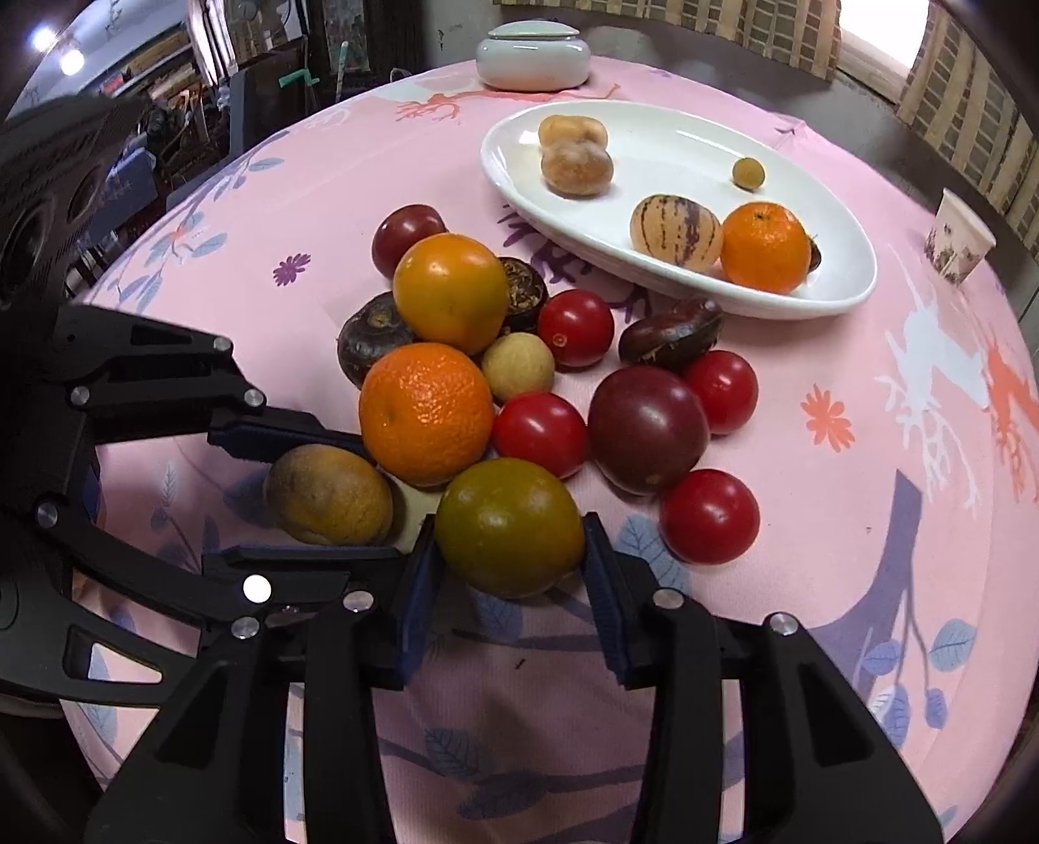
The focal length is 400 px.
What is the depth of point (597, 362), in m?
0.15
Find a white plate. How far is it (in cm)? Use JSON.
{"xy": [662, 150], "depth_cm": 24.5}
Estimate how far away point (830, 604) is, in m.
0.10
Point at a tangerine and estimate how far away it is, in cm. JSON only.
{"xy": [427, 406], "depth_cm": 10.9}
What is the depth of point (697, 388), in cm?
12.5
